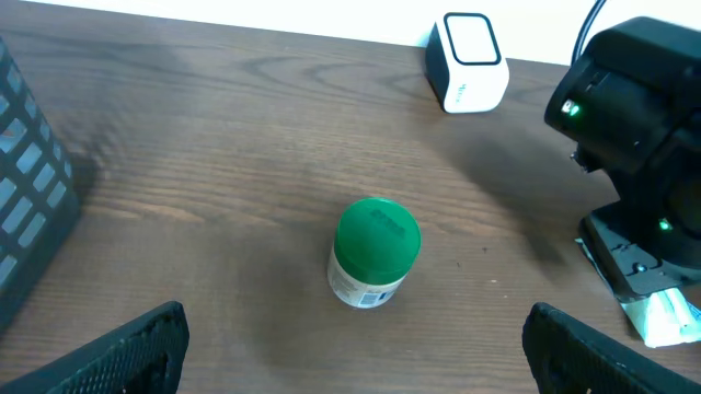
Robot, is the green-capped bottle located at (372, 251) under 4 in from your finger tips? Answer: no
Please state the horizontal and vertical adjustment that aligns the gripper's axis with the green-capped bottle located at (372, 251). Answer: 0.6 in to the right and 3.1 in down
